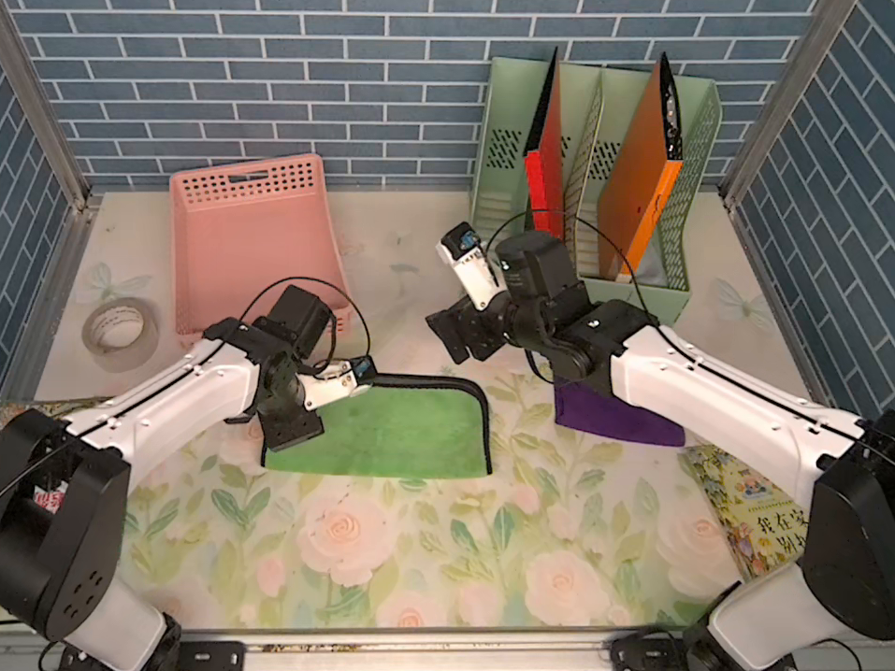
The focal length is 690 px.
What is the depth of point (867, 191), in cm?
94.4
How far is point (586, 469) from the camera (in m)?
0.91
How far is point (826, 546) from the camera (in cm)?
45.5
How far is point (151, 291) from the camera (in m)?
1.09
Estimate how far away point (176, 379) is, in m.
0.56
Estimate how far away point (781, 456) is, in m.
0.48
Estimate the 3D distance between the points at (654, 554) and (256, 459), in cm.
51.0
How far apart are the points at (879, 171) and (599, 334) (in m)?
0.59
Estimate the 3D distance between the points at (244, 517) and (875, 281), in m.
0.88
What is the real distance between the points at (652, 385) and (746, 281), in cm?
66.7
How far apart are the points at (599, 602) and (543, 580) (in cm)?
6.6
